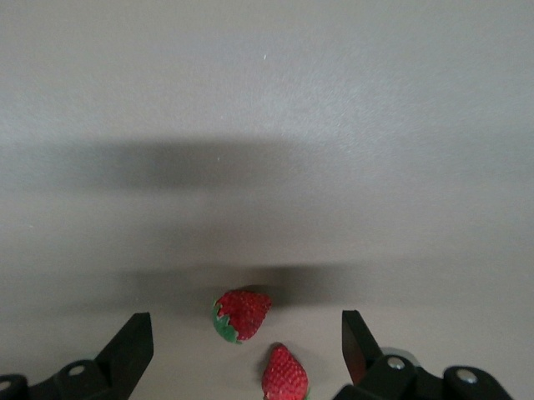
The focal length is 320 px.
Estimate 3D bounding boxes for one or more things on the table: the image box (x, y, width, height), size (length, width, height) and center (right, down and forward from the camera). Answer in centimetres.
red strawberry: [212, 290, 60, 53], [3.4, 2.7, 2.4], [-1.7, 7.2, 20.6] cm

